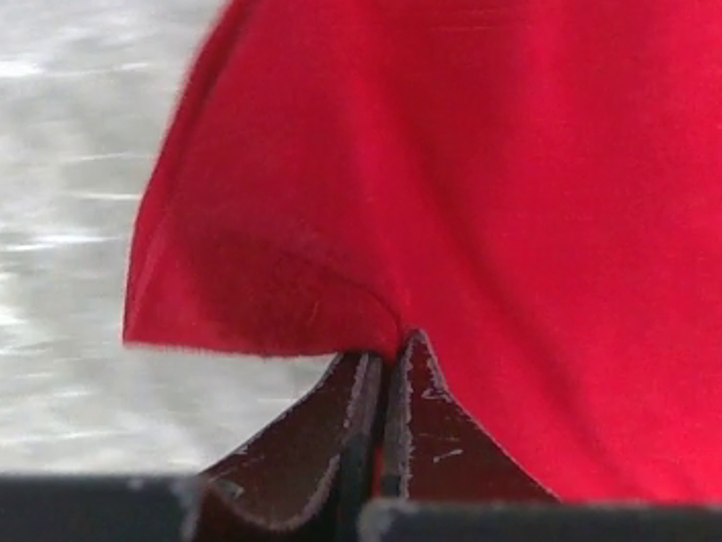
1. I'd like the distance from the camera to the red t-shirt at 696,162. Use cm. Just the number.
20.3
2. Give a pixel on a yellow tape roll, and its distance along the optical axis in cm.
yellow tape roll not found
